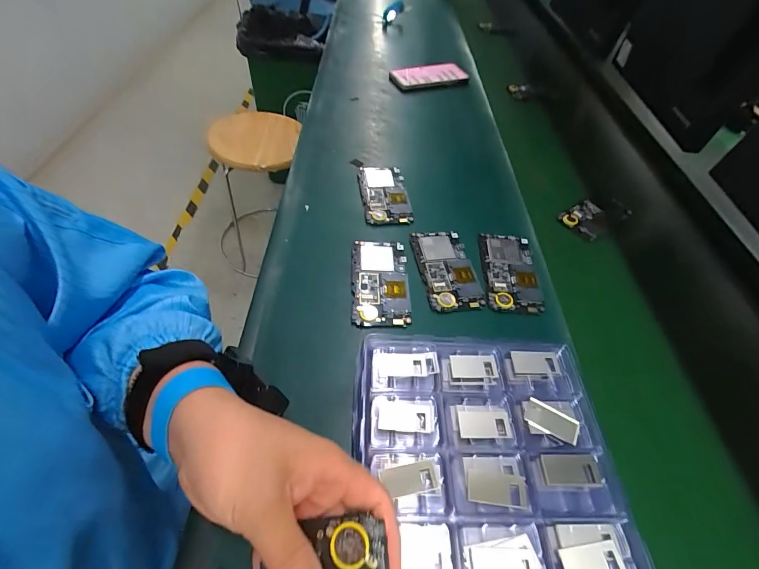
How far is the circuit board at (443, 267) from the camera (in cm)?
47.3
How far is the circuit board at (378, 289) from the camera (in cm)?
45.2
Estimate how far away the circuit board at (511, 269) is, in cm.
47.8
